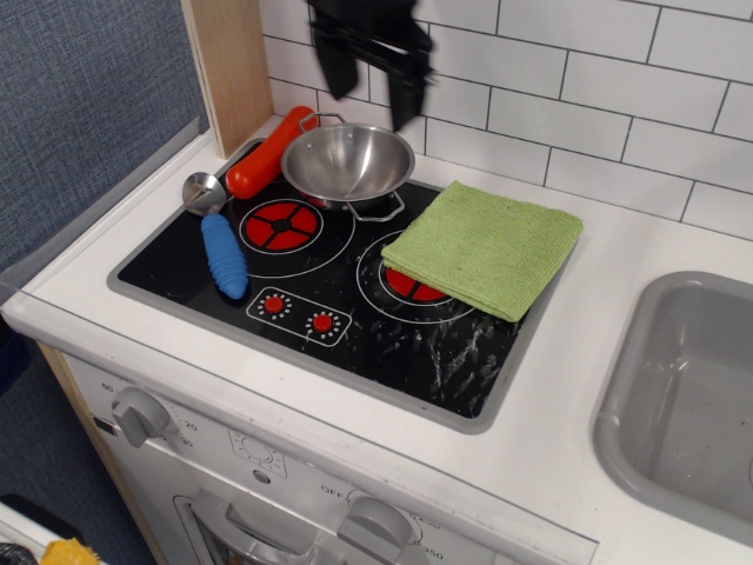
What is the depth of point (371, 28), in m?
0.42
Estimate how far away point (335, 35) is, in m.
0.46
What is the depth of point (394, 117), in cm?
45.6
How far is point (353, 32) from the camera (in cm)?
43.0
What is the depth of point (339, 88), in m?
0.49
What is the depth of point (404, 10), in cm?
43.5
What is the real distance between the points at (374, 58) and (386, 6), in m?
0.03
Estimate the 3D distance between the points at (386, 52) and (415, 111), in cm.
4.5
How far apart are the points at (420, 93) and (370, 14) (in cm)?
6.5
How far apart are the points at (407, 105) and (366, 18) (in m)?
0.06
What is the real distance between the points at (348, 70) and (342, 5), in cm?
6.9
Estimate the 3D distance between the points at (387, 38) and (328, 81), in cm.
7.6
